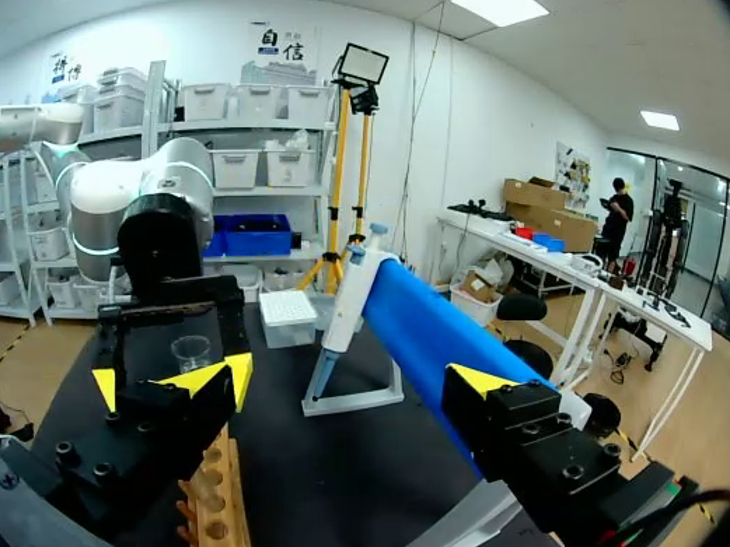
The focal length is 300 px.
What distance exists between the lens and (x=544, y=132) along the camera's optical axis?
3.048 meters

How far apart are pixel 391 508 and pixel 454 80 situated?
317.0 centimetres

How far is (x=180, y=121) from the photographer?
145.9 cm

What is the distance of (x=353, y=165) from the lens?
90.60 inches

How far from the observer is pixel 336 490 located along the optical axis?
295 millimetres

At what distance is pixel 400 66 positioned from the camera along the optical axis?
7.067 ft

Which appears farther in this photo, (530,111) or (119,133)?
(530,111)

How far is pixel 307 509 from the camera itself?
261 millimetres

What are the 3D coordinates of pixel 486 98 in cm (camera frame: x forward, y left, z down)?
(258.5, -135.5, -185.6)

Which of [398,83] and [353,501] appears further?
[398,83]

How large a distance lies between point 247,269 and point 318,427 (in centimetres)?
185.8

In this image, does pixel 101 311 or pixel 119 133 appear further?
pixel 119 133

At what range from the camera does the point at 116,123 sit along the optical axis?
114.5 cm

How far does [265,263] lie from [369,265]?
6.629ft

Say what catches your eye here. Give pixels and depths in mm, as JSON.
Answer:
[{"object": "pipette", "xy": [342, 312], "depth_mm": 304}]

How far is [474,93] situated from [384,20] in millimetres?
1183

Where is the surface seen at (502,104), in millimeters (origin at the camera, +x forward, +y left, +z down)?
(2677, -1593, -1878)

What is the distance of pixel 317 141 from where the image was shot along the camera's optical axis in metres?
2.065
